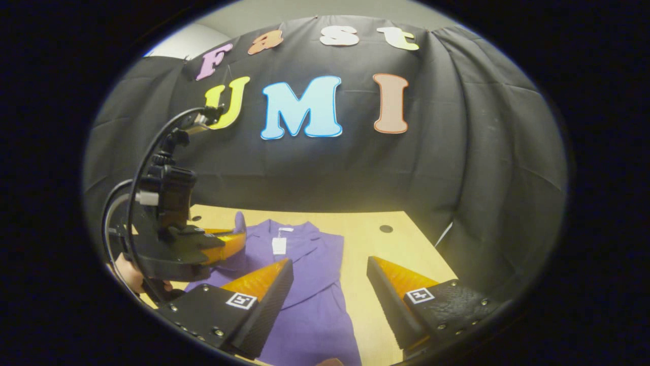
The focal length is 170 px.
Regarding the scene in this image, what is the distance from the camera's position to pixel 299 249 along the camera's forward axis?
467 mm

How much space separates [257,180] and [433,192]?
82.3 centimetres

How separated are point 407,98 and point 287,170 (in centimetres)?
63.4

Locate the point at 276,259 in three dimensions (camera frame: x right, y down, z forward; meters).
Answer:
(-0.143, 0.239, 0.415)

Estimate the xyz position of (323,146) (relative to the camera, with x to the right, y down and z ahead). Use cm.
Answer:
(-0.9, -18.7, 64.0)

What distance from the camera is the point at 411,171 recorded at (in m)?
0.658

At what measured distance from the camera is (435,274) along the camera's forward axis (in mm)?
329

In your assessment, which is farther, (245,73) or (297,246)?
(245,73)

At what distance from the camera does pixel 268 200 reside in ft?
2.411

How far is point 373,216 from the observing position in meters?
0.693

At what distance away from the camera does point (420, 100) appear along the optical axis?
52.2 centimetres

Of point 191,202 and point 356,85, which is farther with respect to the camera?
point 191,202

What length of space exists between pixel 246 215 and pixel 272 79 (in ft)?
2.375

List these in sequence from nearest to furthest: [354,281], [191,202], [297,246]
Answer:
[354,281]
[297,246]
[191,202]

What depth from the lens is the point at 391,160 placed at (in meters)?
0.646

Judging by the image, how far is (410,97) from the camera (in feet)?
1.726

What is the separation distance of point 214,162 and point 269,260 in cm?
63.5

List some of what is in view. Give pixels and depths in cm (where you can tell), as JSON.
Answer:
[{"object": "black cable", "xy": [152, 148]}, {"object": "garment", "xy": [310, 284], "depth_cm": 31.9}, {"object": "white tag", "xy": [279, 246], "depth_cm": 47.8}]
